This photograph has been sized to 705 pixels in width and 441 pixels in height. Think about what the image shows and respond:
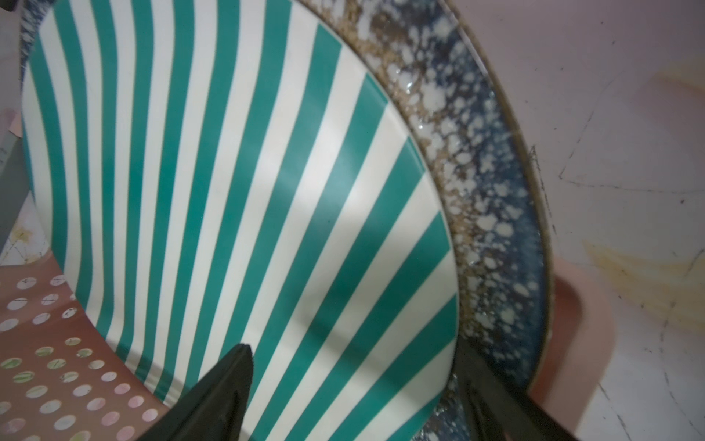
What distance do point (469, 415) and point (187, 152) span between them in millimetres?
141

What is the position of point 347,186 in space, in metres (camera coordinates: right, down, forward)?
(0.000, -0.010, 0.085)

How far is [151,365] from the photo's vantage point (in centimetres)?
16.5

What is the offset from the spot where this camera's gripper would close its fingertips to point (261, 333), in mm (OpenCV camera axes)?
(-46, 7, 34)

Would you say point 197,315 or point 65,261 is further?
point 65,261

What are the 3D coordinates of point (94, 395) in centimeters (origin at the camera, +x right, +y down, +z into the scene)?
(-15.2, 10.0, 14.7)

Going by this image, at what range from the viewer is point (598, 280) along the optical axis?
5.85 inches

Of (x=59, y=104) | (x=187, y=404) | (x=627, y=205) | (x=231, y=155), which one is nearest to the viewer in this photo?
(x=187, y=404)

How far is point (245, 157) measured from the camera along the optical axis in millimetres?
94

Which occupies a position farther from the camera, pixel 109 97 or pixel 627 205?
pixel 627 205

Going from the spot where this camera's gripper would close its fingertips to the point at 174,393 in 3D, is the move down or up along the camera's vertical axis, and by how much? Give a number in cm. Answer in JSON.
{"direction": "down", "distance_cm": 5.8}

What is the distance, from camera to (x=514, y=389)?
0.220 ft

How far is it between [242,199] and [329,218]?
3.9 centimetres

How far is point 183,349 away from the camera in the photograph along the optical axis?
0.15m

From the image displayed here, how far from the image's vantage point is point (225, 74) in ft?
0.28

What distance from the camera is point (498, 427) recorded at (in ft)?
0.25

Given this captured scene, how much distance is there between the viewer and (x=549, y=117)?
16.2 centimetres

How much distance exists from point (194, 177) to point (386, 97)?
0.286 ft

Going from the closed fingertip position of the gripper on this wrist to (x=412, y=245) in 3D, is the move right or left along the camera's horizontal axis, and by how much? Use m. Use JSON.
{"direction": "right", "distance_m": 0.021}

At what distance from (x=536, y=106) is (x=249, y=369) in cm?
21.5

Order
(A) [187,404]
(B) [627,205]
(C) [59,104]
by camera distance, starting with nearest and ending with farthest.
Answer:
1. (A) [187,404]
2. (C) [59,104]
3. (B) [627,205]

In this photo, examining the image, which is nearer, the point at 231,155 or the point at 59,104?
the point at 231,155

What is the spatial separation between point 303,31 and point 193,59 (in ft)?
0.14

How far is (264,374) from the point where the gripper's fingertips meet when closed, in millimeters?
71

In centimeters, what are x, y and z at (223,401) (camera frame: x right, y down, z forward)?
(-3.9, 5.4, 7.7)

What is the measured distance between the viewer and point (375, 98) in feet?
0.23

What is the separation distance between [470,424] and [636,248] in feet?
0.50
